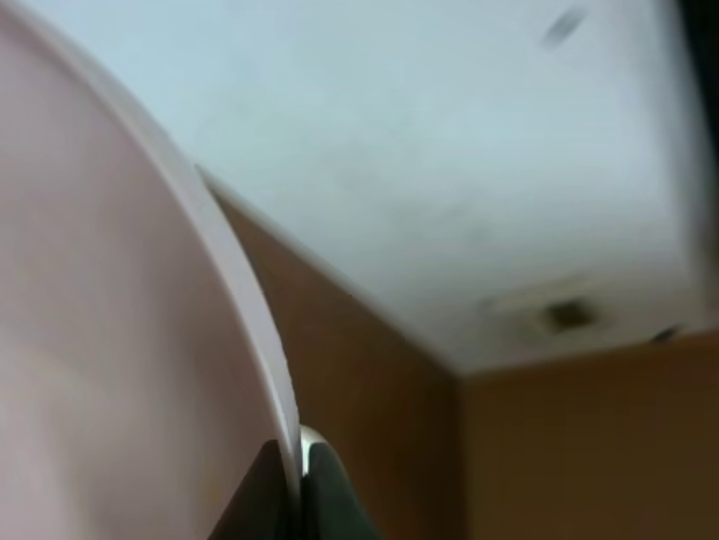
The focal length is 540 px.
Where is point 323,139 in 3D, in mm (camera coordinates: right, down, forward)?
(-34, -117, 480)

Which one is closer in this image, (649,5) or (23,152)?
(23,152)

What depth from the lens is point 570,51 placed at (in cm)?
41.3

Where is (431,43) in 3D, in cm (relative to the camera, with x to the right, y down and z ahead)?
(5.2, -16.6, 40.1)

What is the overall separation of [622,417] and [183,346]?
83.6 centimetres

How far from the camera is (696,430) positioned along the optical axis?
758 mm

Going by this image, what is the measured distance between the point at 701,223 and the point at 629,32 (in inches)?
11.52

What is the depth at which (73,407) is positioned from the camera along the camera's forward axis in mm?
111

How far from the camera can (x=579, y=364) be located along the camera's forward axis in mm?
865

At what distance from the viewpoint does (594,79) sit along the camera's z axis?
1.430 ft

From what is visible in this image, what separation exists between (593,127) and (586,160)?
0.04 meters

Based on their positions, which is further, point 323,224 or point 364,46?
point 323,224

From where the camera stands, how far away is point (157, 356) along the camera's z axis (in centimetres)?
10.3

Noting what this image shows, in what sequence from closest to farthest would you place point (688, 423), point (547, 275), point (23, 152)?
point (23, 152) → point (547, 275) → point (688, 423)

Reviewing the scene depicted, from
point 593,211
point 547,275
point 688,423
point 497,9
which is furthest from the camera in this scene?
point 688,423

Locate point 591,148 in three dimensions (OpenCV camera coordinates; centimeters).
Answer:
(20.3, -10.7, 49.9)

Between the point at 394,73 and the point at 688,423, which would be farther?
the point at 688,423

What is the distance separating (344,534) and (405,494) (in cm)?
68.1

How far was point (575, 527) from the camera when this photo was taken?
0.77m

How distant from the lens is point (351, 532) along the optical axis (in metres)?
0.06

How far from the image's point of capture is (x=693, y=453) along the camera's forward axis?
74.8 cm

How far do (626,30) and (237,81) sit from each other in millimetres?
286

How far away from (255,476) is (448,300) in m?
0.67
